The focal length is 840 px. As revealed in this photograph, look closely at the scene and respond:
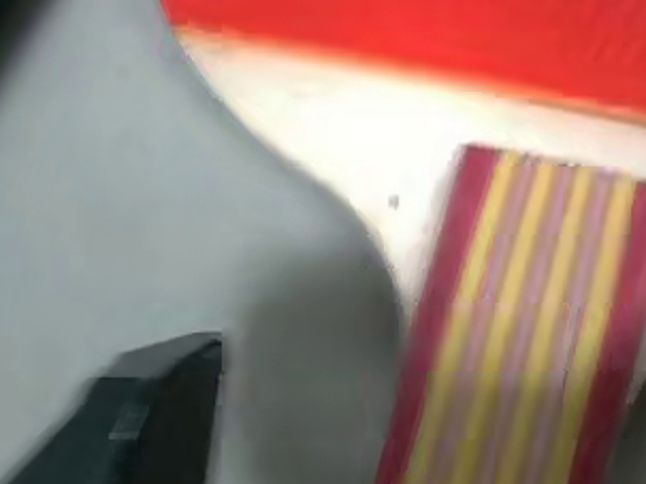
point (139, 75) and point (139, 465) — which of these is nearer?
point (139, 465)

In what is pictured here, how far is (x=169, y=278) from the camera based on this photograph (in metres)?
0.121

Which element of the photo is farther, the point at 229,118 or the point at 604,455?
the point at 229,118

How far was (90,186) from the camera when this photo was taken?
0.126 metres

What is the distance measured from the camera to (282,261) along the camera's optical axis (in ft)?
0.390

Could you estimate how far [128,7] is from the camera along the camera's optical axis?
132 millimetres

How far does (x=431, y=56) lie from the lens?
0.347ft

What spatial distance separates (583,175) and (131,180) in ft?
0.214

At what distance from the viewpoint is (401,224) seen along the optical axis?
0.105 meters

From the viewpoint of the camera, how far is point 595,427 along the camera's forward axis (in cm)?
9.1

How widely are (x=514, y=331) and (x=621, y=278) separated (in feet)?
0.045

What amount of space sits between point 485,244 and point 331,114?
0.087ft

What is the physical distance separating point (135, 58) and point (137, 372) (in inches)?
2.37

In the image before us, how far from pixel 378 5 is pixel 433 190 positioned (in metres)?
0.025

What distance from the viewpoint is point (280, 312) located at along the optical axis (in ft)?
0.384

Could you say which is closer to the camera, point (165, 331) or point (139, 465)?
point (139, 465)

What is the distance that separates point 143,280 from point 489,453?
5.6 centimetres

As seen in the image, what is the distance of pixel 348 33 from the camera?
10.9 cm

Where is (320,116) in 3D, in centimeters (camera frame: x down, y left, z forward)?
(-1.6, 0.0, 10.9)

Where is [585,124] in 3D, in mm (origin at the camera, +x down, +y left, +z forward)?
(-14, -32, 101)

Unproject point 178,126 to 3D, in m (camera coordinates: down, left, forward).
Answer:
(-0.017, 0.021, 0.126)
